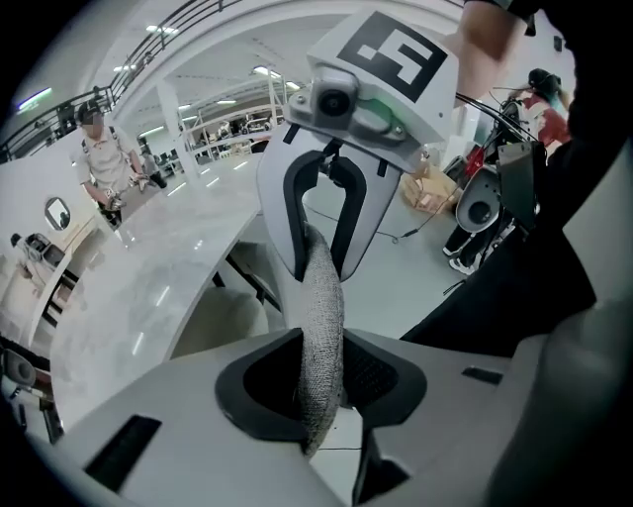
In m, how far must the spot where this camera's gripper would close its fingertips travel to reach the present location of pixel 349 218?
0.086

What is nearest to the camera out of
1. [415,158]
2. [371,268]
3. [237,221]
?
[415,158]

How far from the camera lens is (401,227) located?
4.607ft

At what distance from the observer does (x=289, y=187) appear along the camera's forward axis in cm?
11.4

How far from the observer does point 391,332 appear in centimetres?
80.4

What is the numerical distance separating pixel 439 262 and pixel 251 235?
5.799ft

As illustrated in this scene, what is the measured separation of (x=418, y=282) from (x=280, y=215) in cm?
121.9

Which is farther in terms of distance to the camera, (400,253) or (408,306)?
(400,253)

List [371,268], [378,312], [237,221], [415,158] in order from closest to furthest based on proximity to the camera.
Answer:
[415,158], [237,221], [378,312], [371,268]

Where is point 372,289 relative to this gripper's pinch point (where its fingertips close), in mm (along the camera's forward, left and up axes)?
(881, -384, -186)

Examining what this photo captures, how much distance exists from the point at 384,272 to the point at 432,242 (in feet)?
2.352

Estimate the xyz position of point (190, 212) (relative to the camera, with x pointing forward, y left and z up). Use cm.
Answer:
(30.2, 31.3, 10.7)

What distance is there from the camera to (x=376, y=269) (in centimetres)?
109.0

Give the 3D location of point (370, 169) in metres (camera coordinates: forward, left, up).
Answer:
(0.111, -0.046, 0.072)

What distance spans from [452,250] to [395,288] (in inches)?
29.10

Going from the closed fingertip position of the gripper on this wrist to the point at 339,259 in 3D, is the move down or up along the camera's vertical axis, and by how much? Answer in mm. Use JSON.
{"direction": "up", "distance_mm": 50}

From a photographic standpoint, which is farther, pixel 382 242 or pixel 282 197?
pixel 382 242

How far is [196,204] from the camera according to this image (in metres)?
0.328

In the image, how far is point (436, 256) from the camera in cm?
113.6

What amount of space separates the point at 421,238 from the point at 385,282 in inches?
28.06

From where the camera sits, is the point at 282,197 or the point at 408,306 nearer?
the point at 282,197

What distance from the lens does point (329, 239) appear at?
1.307 meters

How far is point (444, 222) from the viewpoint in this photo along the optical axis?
1480 mm

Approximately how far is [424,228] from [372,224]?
1.732 meters

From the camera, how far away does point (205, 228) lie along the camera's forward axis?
0.250 meters

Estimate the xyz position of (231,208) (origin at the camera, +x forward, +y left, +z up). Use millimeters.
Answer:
(291, 181, 101)

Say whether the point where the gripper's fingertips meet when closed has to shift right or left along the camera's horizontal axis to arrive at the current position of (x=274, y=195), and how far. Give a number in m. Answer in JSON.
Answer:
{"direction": "left", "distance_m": 0.042}
